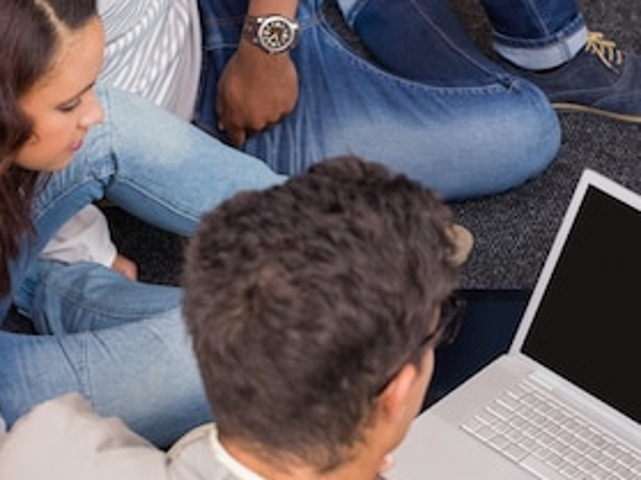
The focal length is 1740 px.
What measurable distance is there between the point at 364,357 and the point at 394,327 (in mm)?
33

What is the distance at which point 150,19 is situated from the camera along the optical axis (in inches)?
80.1

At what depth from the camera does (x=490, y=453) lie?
1675mm

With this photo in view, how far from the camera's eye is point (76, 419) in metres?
1.39

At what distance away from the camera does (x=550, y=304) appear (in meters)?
1.72

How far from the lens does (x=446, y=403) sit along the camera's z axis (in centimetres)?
171

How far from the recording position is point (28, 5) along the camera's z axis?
1673 millimetres

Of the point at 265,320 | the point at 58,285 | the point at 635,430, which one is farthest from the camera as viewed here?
the point at 58,285

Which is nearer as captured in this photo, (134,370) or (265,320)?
(265,320)

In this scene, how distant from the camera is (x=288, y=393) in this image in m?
1.23

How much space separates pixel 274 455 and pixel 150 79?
0.88m

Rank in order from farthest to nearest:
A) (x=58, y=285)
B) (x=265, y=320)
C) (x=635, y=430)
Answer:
(x=58, y=285), (x=635, y=430), (x=265, y=320)

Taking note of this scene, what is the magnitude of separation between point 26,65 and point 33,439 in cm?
45

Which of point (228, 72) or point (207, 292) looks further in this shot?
point (228, 72)

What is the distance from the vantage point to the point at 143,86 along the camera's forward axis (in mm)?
2033

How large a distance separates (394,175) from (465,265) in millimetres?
887

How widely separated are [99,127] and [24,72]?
237 mm

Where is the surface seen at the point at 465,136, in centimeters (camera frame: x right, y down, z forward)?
(18, -13, 220)

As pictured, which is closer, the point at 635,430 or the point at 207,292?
the point at 207,292

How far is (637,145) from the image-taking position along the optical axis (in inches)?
92.3

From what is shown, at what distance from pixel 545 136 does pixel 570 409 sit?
0.61 m

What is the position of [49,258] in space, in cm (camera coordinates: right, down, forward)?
(-32, 2, 205)

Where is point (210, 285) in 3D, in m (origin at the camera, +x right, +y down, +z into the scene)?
(-0.08, 0.03, 1.27)
